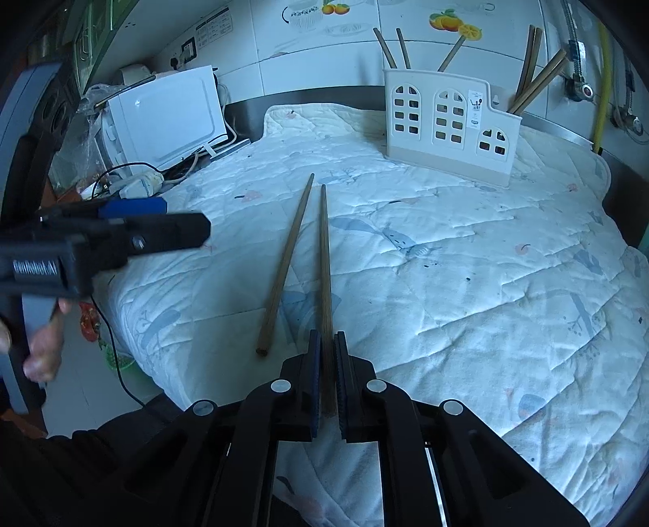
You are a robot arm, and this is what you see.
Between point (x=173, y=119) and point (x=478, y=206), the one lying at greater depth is point (x=173, y=119).
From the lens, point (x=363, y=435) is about sixty-five millimetres away.
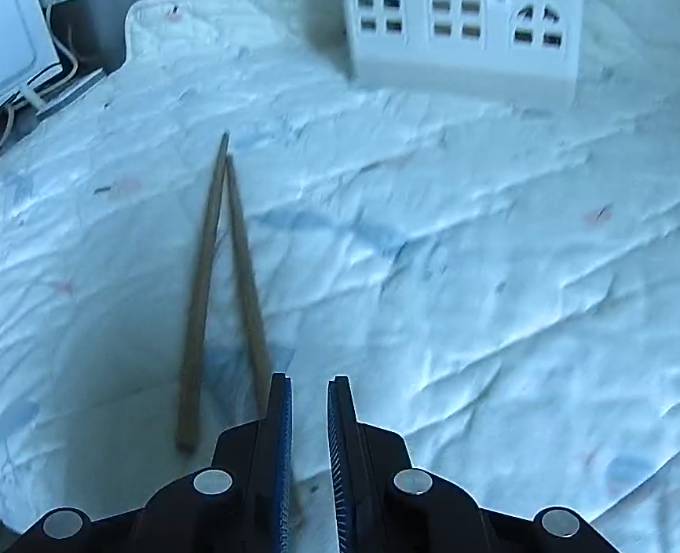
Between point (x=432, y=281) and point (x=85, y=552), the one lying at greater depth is point (x=432, y=281).
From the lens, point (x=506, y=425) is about one hundred fifty-two millimetres away.
